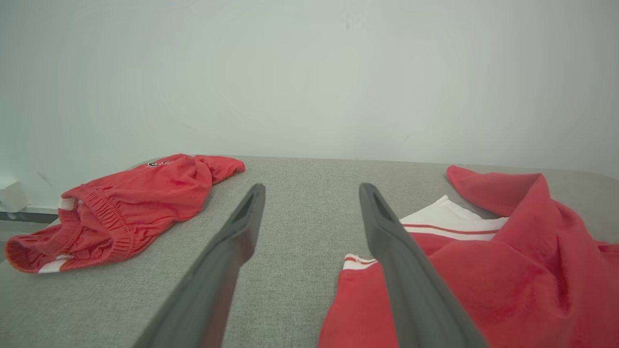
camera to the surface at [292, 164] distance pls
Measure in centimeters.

About 42.3 centimeters

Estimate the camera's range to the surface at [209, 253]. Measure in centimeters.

About 7.0 centimeters

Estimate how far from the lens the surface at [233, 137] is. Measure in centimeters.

About 59.6 centimeters

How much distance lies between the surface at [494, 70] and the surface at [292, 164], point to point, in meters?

About 0.540 meters

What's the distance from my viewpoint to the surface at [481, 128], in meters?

About 0.600 meters

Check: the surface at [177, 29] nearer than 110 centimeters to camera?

Yes

